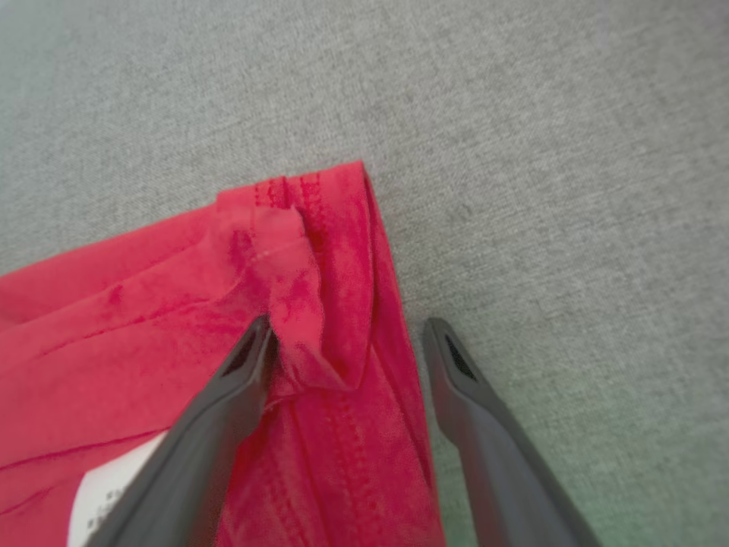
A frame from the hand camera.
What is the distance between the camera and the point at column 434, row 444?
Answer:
8.6 cm
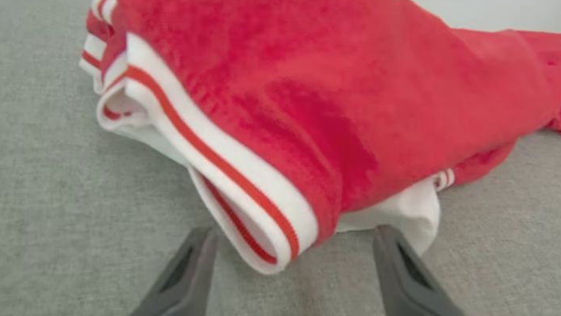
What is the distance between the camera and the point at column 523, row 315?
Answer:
14.6 cm
